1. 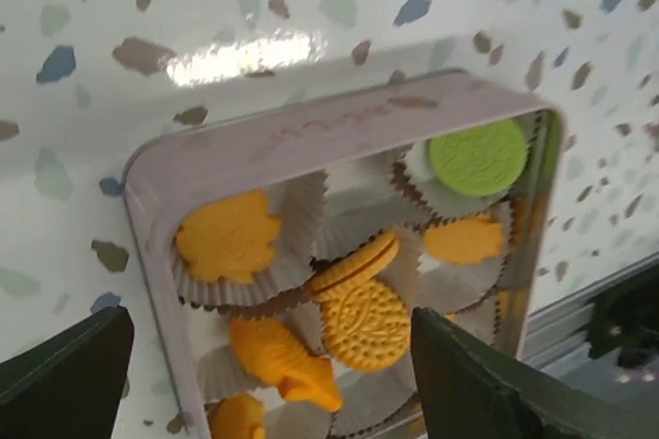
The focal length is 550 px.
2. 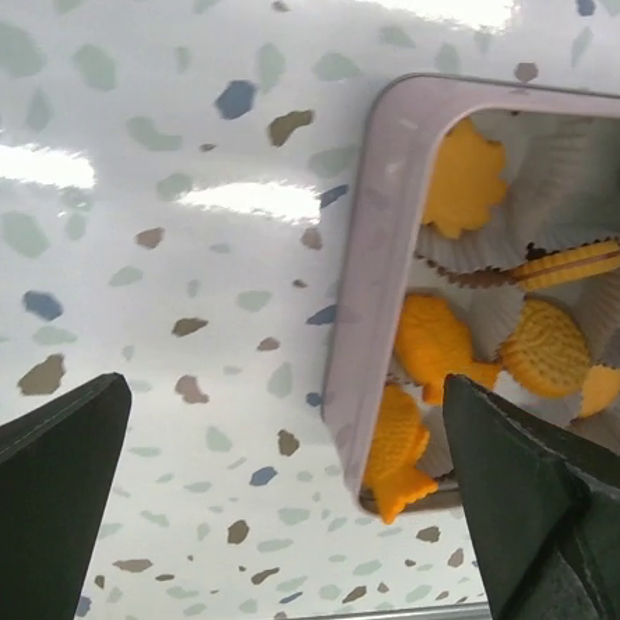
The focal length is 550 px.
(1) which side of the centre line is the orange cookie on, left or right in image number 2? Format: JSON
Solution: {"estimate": "right"}
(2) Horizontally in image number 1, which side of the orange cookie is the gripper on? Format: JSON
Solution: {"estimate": "right"}
